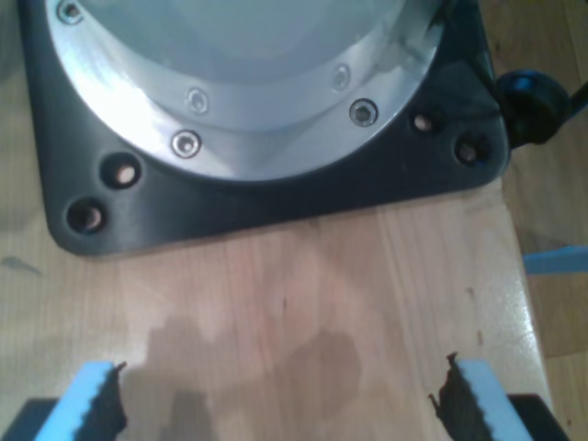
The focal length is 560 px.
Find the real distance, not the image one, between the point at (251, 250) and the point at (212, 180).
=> Somewhere around 0.028m.
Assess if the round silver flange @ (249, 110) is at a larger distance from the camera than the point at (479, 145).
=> Nope
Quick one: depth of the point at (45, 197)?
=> 0.175m.
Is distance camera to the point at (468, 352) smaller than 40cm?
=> Yep
